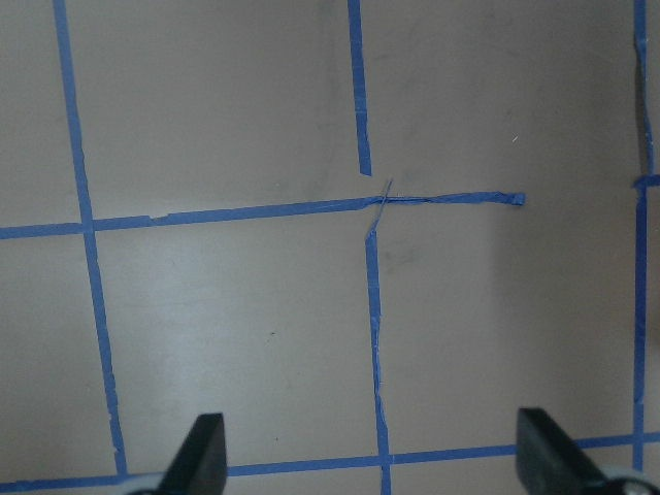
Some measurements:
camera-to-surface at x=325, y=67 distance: 40 centimetres
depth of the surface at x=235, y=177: 41 centimetres
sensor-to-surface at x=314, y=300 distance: 43 centimetres
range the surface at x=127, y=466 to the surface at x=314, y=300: 24 centimetres
